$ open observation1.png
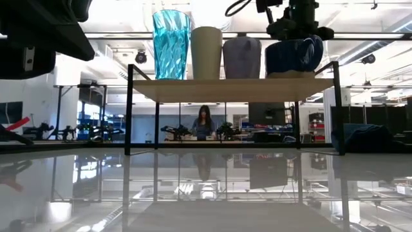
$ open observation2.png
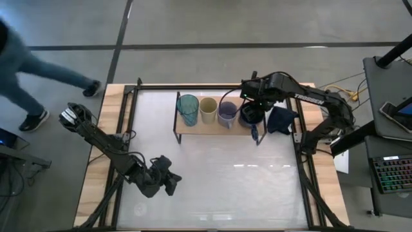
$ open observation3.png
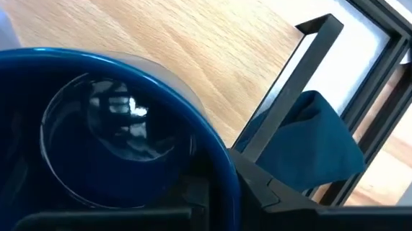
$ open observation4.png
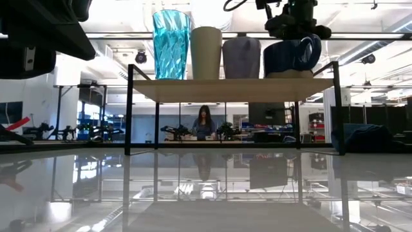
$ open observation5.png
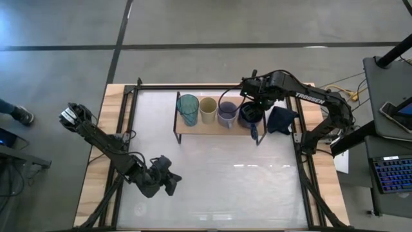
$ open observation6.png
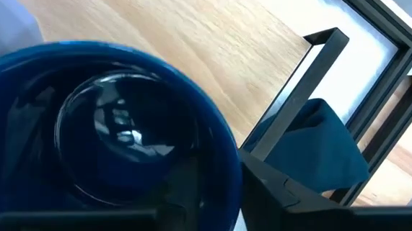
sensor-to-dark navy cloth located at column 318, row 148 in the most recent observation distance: 0.29 meters
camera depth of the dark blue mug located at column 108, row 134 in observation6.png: 0.13 meters
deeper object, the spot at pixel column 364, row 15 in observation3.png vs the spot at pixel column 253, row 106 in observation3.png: The spot at pixel column 364, row 15 in observation3.png
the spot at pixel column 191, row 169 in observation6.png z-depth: 0.08 meters
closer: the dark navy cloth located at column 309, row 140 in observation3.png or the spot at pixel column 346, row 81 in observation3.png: The dark navy cloth located at column 309, row 140 in observation3.png
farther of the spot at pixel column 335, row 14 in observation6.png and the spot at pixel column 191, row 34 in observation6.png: The spot at pixel column 335, row 14 in observation6.png
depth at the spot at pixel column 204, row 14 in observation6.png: 0.16 meters
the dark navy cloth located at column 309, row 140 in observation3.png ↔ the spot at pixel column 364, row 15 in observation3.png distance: 0.20 meters
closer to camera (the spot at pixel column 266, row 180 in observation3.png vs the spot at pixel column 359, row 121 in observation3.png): The spot at pixel column 266, row 180 in observation3.png
